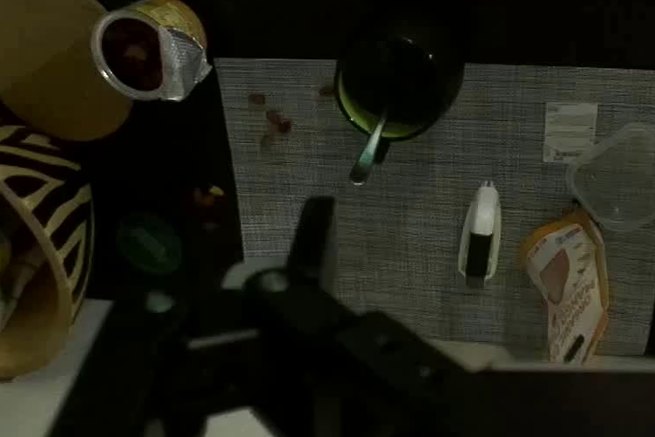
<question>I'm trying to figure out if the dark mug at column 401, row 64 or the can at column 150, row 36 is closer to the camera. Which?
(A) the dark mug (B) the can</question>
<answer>A</answer>
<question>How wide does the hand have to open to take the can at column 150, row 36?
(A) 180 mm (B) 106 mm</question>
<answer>B</answer>
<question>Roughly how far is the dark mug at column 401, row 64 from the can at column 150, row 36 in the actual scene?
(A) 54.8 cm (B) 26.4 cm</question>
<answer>B</answer>
